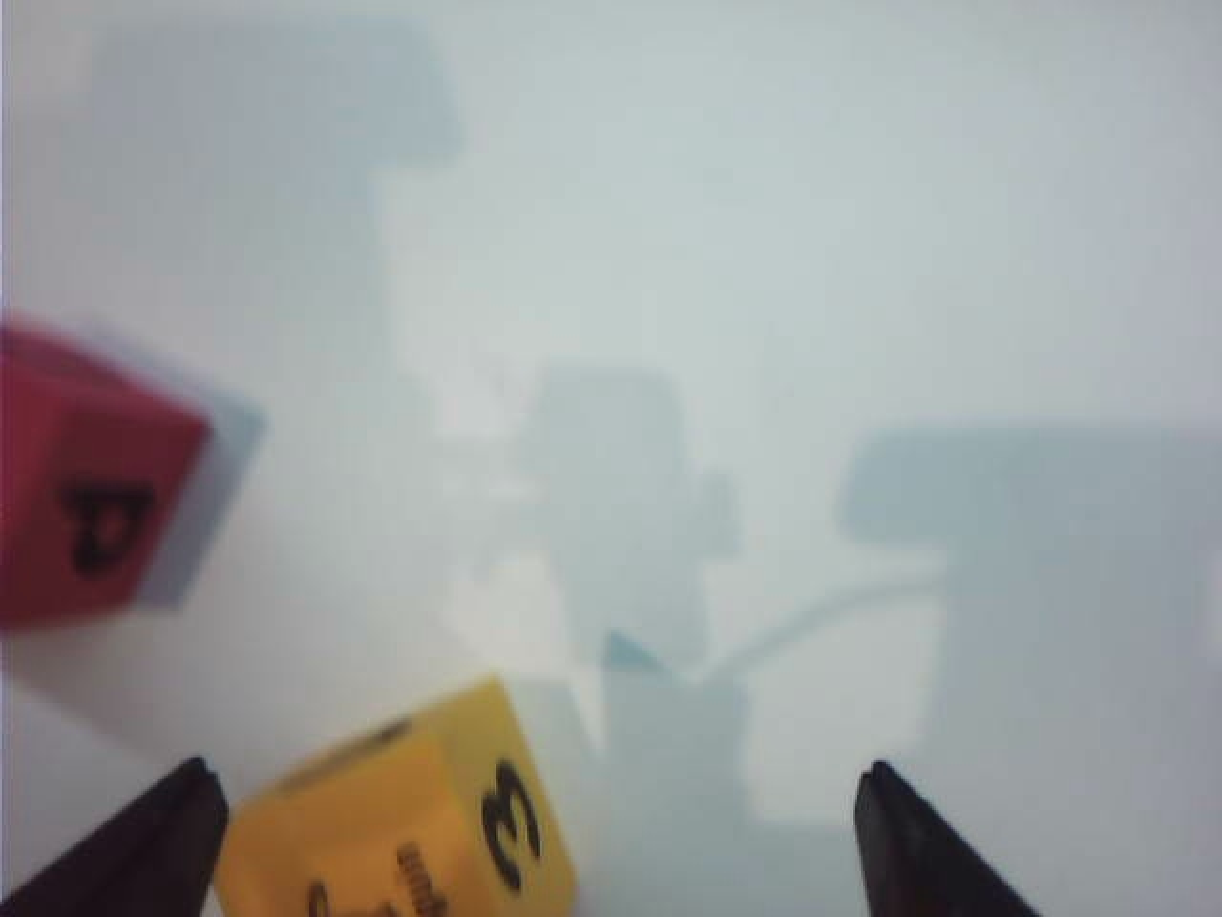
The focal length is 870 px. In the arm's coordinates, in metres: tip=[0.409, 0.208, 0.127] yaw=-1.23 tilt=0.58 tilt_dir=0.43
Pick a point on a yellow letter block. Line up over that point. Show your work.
Yellow letter block: at (422, 820)
Going straight down, the gripper lands at: (612, 639)
Error right in the image ~ -0.028 m
Error up in the image ~ -0.024 m
Image right, in the arm's axes = (cos(yaw), sin(yaw)) = (cos(-1.23), sin(-1.23)) = (0.334, -0.942)
Image up, in the arm's axes = (-sin(yaw), cos(yaw)) = (0.942, 0.334)
Move = error right * image right + error up * image up = -0.028 * (0.334, -0.942) + (-0.024) * (0.942, 0.334) = (-0.032, 0.018) m
Goal = tip + move = (0.409, 0.208) + (-0.032, 0.018) = (0.377, 0.226) m
Length of the move = sqrt((-0.032)**2 + 0.018**2) = 0.037 m
Lined up to begin with (within 0.02 m)? 0.037 >= 0.02, so no
